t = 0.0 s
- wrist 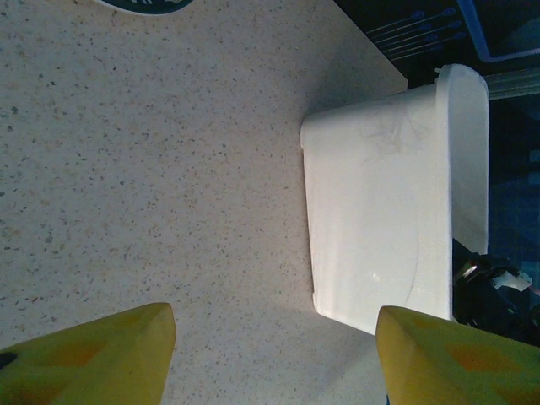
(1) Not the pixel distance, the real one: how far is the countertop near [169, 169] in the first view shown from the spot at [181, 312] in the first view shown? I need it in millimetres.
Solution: Approx. 129 mm.
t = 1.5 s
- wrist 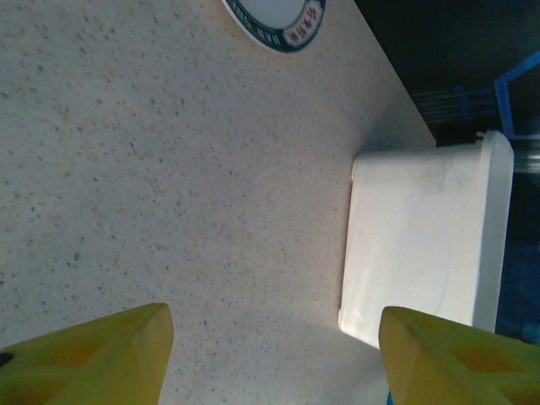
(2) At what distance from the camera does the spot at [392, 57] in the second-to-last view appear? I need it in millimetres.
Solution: Approx. 621 mm.
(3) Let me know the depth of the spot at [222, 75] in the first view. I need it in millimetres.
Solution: Approx. 321 mm.
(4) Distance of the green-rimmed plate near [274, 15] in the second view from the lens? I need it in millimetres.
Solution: Approx. 330 mm.
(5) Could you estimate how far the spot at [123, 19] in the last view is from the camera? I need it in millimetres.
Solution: Approx. 226 mm.
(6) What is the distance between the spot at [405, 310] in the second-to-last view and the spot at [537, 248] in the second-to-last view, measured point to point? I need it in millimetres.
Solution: Approx. 697 mm.
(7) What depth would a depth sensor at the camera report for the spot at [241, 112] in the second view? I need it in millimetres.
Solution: Approx. 316 mm.
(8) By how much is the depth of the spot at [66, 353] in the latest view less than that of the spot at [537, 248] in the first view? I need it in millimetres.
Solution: 534 mm.
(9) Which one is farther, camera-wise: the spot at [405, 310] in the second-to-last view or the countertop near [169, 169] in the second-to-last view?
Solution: The countertop near [169, 169] in the second-to-last view.
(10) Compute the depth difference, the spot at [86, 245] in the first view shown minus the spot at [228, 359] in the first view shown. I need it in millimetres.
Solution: Approx. -107 mm.
